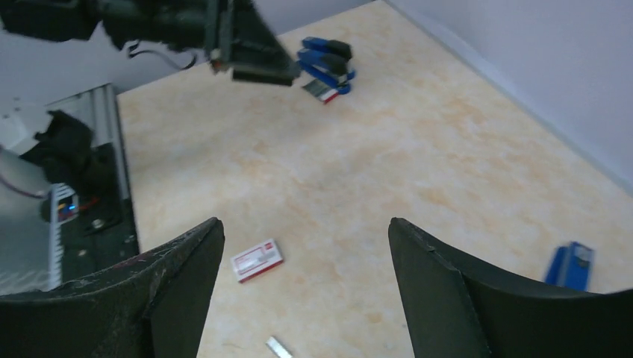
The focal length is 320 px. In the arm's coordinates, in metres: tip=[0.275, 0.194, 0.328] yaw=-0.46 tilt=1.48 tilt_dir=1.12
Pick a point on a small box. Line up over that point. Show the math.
Small box: at (251, 262)
Spot straight below the gripper: (330, 340)
Error right in the picture ~ -0.110 m
Error up in the picture ~ 0.102 m
Picture right, in the arm's axes = (cos(yaw), sin(yaw)) = (cos(-0.46), sin(-0.46)) = (0.896, -0.444)
Picture up, in the arm's axes = (-sin(yaw), cos(yaw)) = (0.444, 0.896)
Move = error right * picture right + error up * picture up = -0.110 * (0.896, -0.444) + 0.102 * (0.444, 0.896) = (-0.053, 0.140) m
Goal = tip + move = (0.275, 0.194) + (-0.053, 0.140) = (0.222, 0.334) m
Distance to move = sqrt((-0.053)**2 + 0.140**2) = 0.150 m
Already lined up (within 0.02 m)? 0.150 >= 0.02, so no
